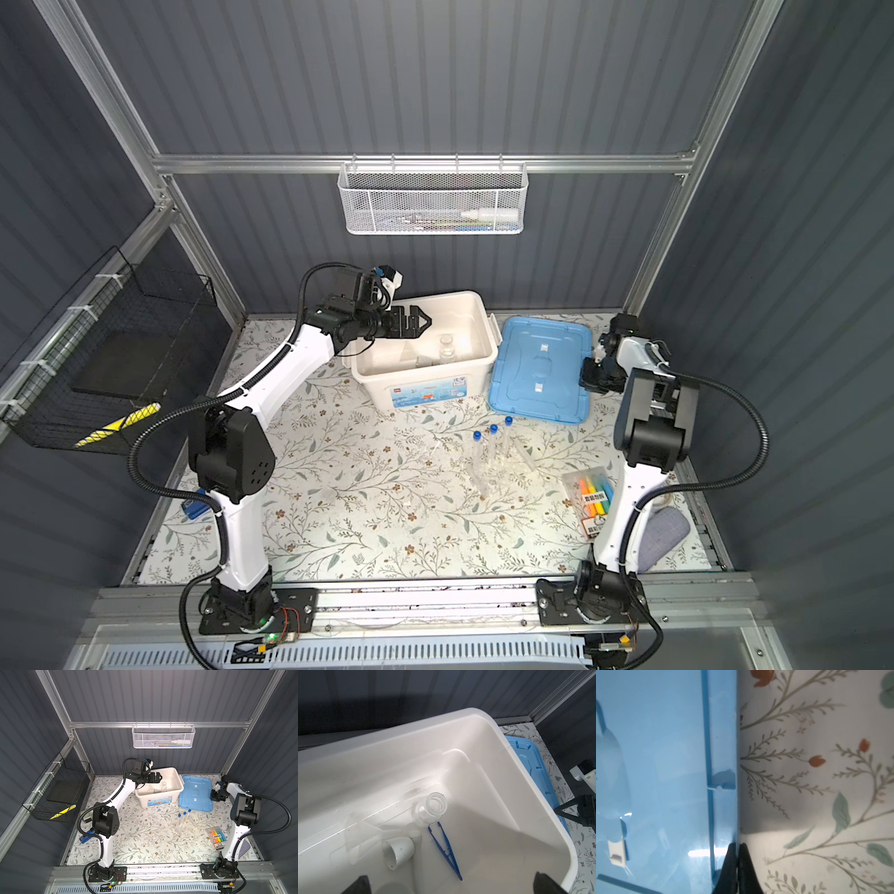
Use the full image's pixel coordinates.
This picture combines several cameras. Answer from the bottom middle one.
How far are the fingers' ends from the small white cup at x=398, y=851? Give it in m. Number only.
0.176
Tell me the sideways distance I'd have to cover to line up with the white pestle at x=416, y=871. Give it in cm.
5.9 to the left
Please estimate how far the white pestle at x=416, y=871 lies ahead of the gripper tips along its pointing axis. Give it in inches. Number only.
5.3
